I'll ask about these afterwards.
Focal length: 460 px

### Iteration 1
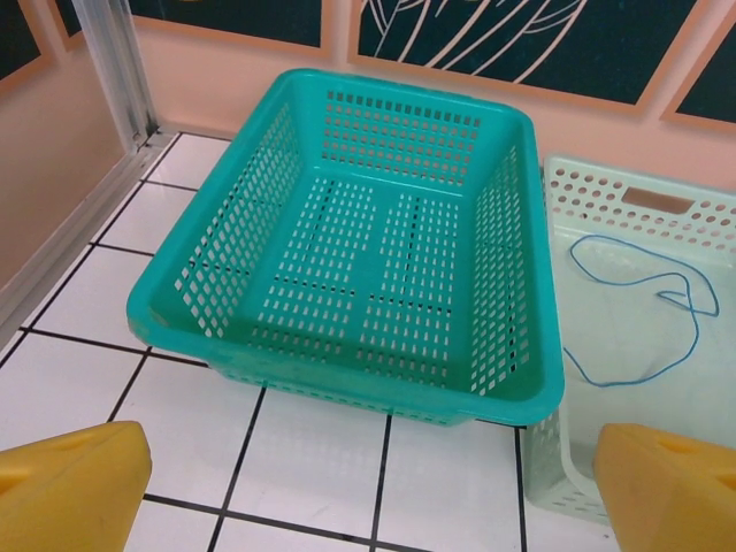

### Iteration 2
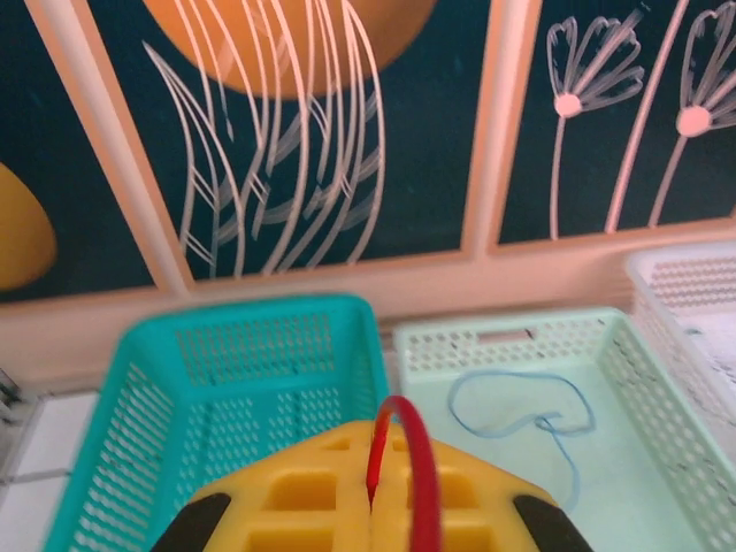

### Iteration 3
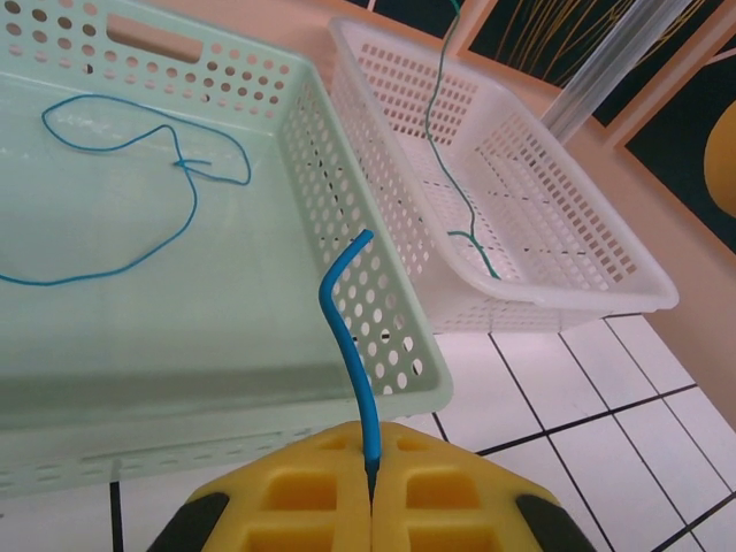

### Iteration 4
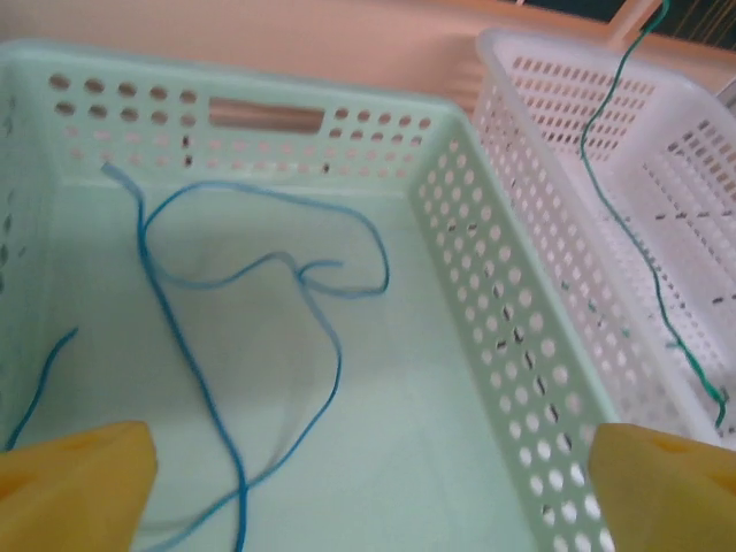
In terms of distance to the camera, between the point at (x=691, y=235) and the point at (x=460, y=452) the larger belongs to the point at (x=691, y=235).
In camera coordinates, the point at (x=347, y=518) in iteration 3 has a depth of six centimetres.
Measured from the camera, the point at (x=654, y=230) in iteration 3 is sixty-two centimetres away.
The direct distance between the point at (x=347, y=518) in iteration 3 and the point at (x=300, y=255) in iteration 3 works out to thirty-one centimetres.
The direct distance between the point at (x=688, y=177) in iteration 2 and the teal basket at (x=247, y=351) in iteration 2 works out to fifty-four centimetres.
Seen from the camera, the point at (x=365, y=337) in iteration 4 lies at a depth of twenty-eight centimetres.
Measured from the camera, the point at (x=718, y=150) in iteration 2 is forty-nine centimetres away.
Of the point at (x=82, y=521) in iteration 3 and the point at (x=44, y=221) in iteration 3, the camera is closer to the point at (x=82, y=521) in iteration 3.
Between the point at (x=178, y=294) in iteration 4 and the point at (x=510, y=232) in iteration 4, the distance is nineteen centimetres.
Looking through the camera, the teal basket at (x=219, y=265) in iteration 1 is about thirty-five centimetres away.
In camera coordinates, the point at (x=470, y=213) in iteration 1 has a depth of fifty centimetres.
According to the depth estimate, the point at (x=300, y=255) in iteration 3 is thirty-six centimetres from the camera.
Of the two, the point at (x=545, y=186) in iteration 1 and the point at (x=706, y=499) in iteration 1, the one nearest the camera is the point at (x=706, y=499) in iteration 1.
